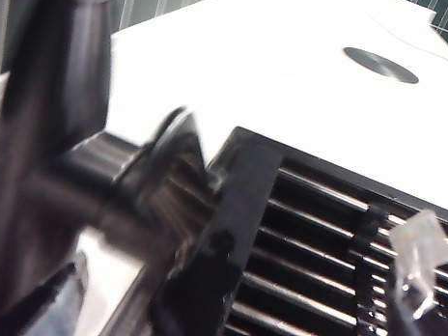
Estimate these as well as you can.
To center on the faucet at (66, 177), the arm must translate left.
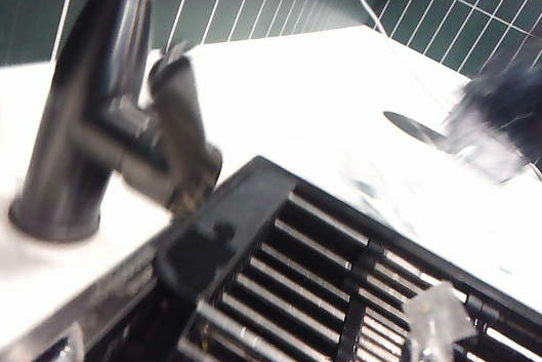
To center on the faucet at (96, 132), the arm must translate left.
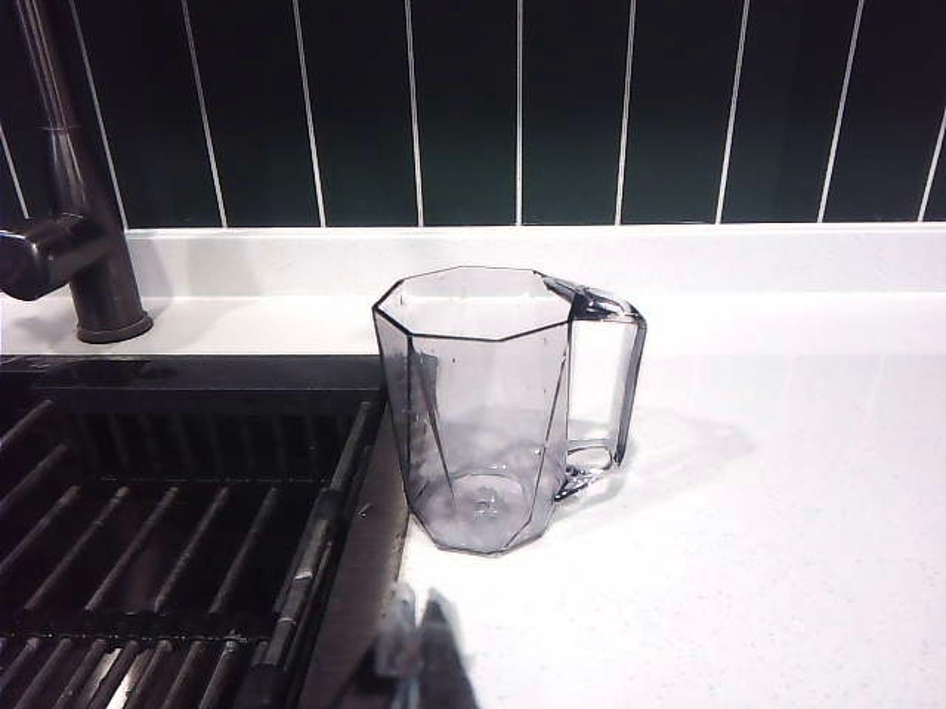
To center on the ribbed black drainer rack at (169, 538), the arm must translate left.
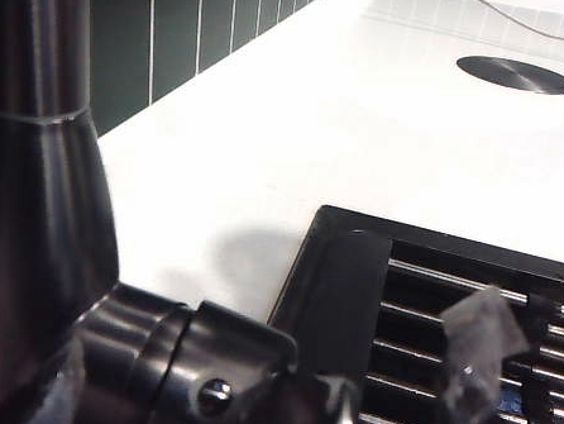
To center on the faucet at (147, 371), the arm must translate left.
